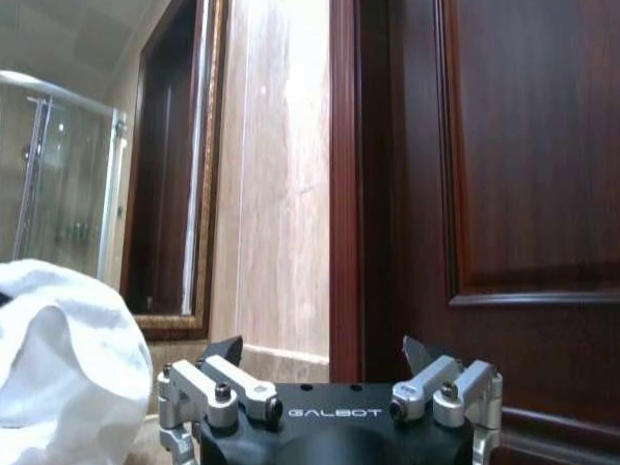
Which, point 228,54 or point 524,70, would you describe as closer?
point 524,70

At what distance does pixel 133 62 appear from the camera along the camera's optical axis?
5.441ft

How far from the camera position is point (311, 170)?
78.8 centimetres

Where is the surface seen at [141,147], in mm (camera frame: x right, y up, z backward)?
(-852, 322, -1698)

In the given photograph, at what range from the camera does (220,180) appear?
964 millimetres

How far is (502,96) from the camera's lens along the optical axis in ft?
1.878

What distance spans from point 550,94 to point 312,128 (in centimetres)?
46.3

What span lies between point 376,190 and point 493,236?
0.226m

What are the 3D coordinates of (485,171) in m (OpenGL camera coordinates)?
(0.300, 0.078, -0.579)

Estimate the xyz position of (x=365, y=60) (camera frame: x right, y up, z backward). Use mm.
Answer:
(117, 273, -716)

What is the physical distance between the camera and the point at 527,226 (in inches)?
20.52

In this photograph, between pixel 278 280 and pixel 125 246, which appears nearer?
pixel 278 280

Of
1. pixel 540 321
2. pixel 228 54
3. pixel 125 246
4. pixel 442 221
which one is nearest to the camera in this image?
pixel 540 321

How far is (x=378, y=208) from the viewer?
2.264 feet

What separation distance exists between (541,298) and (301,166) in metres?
0.520

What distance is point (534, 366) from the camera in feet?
1.609

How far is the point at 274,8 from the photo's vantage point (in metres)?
0.992

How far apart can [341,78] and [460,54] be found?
0.755ft

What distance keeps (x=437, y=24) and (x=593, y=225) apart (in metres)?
0.398

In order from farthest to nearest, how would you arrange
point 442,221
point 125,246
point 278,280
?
point 125,246
point 278,280
point 442,221

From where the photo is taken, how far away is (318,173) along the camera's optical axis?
768 millimetres

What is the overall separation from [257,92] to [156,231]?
0.897 meters

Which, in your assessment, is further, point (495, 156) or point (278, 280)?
point (278, 280)
